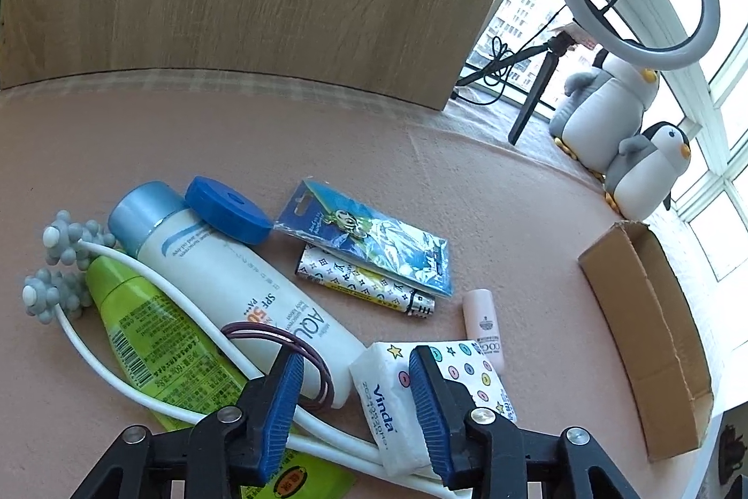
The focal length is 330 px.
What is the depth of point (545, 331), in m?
0.21
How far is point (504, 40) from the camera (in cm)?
37.4
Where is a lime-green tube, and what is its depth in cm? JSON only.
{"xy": [165, 355], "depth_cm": 11.5}
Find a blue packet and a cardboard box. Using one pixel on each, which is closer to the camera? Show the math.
Blue packet: at (317, 215), depth ≈ 18.3 cm
Cardboard box: at (635, 285), depth ≈ 22.7 cm
Compare the depths: 18.3 < 22.7
Closer to the camera: blue packet
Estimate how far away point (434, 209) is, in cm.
24.1
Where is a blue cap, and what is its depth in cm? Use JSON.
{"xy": [221, 208], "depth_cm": 13.7}
